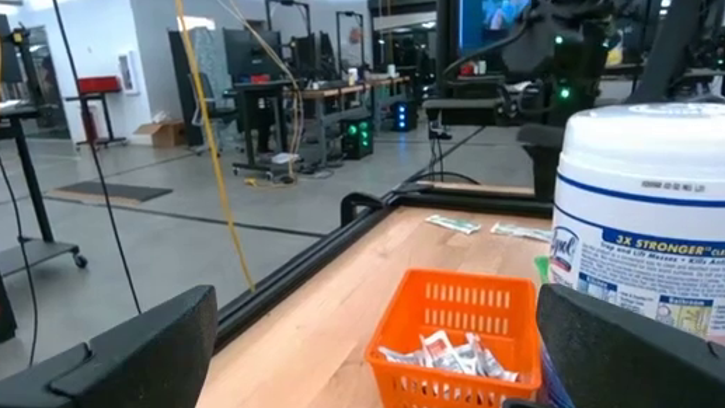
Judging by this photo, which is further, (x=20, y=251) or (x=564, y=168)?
(x=20, y=251)

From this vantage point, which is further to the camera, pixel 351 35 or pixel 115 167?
pixel 351 35

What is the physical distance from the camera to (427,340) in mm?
379

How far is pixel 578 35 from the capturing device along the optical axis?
0.494m

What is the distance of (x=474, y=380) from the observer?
0.287m

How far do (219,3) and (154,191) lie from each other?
2.439 metres

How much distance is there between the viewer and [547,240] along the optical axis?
623mm

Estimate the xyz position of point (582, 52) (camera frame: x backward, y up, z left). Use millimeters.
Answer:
(-502, 161, -233)

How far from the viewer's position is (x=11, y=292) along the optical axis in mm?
1968

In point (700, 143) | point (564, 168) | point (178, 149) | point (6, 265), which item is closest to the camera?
point (700, 143)

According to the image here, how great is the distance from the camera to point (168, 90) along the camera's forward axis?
16.550 ft

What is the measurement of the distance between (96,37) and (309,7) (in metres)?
2.346

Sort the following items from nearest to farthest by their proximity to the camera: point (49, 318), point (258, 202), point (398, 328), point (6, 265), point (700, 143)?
point (700, 143), point (398, 328), point (49, 318), point (6, 265), point (258, 202)

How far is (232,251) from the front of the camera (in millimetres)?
2284

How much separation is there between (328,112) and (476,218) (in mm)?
3626

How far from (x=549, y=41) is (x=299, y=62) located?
12.213 feet

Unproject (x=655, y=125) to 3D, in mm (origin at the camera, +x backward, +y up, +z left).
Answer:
(-186, 31, -115)

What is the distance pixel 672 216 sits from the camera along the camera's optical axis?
0.183 m

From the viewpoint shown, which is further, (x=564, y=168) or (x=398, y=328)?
(x=398, y=328)

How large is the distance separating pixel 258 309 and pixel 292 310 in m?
0.036

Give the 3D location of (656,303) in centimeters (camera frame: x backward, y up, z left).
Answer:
(-19.5, -4.2, -12.2)

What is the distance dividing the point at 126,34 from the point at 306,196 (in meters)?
3.172

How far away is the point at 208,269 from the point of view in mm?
2085
